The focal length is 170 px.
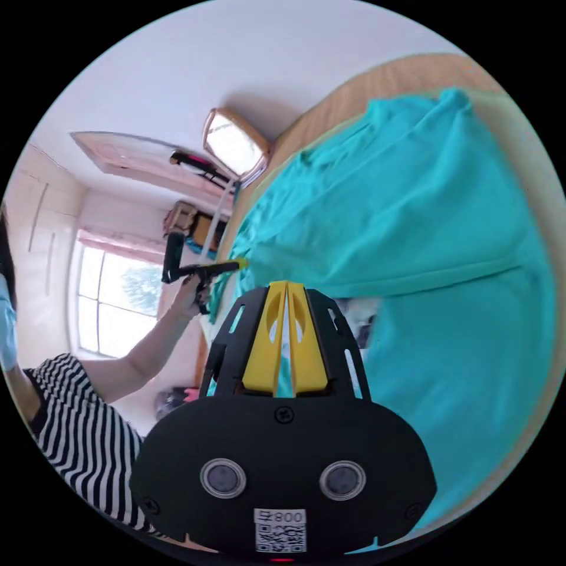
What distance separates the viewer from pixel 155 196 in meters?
1.839

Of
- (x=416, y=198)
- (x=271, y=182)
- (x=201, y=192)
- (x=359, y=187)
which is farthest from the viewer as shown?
(x=201, y=192)

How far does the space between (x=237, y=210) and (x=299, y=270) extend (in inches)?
29.89

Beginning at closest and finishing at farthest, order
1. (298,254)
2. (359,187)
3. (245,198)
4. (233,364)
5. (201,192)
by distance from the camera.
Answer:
(233,364) → (359,187) → (298,254) → (245,198) → (201,192)

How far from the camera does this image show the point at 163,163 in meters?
1.012

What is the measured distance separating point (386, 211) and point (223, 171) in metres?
1.188

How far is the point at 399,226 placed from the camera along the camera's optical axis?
0.442 ft

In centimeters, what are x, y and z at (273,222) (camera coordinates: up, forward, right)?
(15.5, 38.2, -2.0)

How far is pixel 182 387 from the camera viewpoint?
9.180 feet

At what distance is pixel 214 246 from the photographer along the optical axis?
2.218 m

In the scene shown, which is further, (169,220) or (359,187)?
(169,220)

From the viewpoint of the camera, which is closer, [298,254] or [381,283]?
[381,283]

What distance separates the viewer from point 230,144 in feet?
2.061

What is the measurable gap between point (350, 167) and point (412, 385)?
28.9cm

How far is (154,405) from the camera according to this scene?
236.9 centimetres

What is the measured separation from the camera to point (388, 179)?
0.488ft

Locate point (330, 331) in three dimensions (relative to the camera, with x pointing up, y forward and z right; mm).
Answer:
(-23, 80, 24)

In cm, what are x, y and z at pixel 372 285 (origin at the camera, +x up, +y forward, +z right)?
(0.1, 15.1, 9.1)

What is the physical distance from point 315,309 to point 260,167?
2.626 feet

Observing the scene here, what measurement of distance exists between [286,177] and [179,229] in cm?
203.4

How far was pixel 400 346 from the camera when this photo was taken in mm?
115

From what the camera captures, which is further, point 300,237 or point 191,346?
point 191,346
